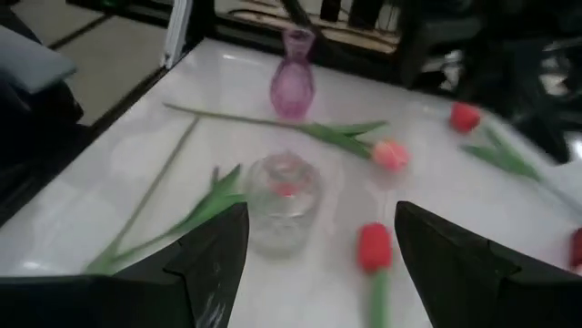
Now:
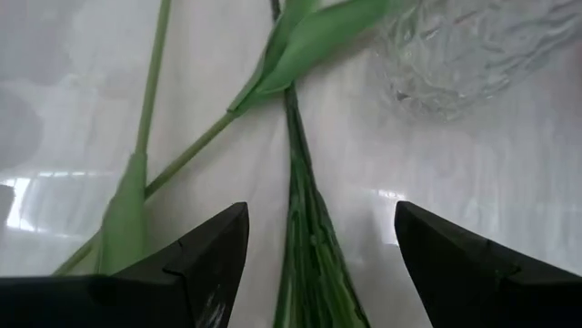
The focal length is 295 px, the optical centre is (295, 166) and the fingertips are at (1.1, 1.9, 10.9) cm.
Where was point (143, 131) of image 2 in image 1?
[127, 225]
